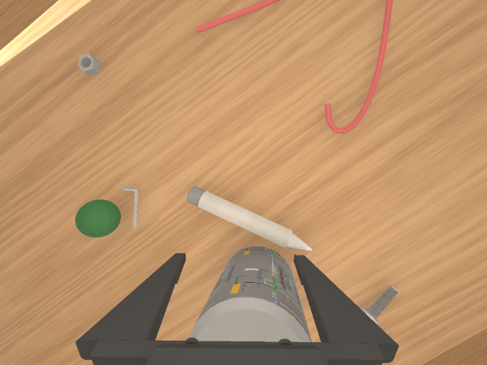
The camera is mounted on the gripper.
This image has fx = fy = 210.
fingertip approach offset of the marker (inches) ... 2.7
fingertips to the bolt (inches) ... right by 5.2, down by 3.2, forward by 1.3
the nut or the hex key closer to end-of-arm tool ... hex key
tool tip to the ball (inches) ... 6.1
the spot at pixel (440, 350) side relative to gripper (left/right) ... right
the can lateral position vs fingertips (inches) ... right by 0.3
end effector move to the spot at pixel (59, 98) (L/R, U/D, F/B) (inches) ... left by 8.6, up by 4.0, forward by 6.3
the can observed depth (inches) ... 4.6
